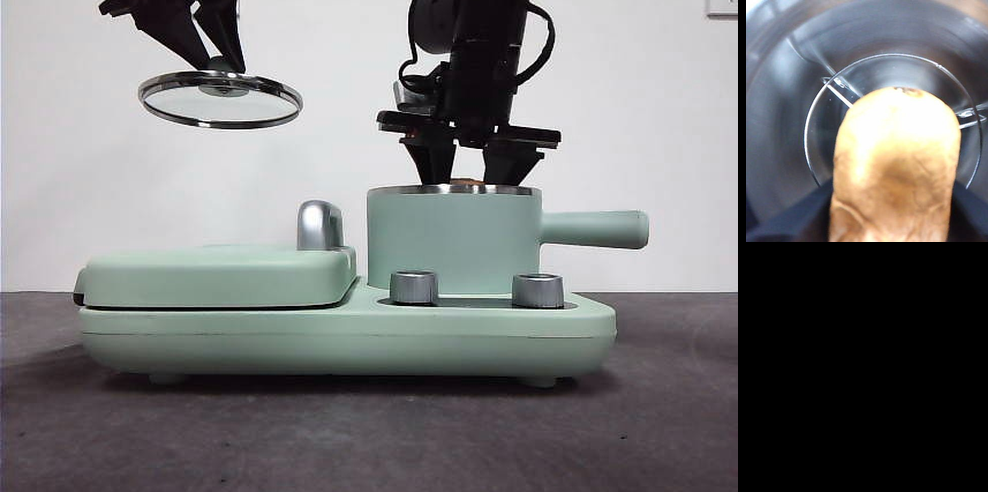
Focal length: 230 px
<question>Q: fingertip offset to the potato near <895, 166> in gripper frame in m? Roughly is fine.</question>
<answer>Roughly 0.00 m to the right, 0.03 m up and 0.04 m back.</answer>
